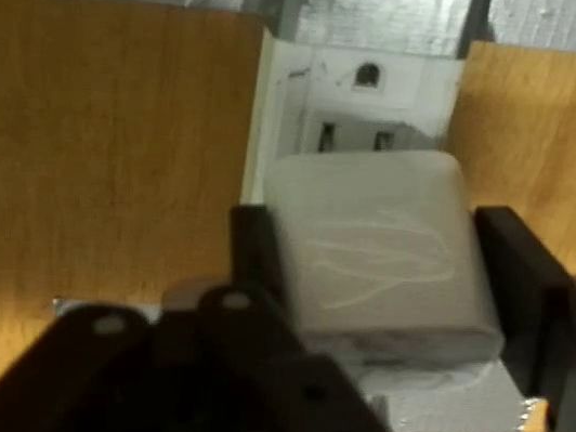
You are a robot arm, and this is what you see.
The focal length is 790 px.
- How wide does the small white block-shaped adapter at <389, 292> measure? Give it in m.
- 0.039 meters or so.
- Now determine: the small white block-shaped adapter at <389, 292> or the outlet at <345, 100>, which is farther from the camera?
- It would be the outlet.
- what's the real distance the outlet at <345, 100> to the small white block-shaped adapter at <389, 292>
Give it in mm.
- The distance is about 49 millimeters.
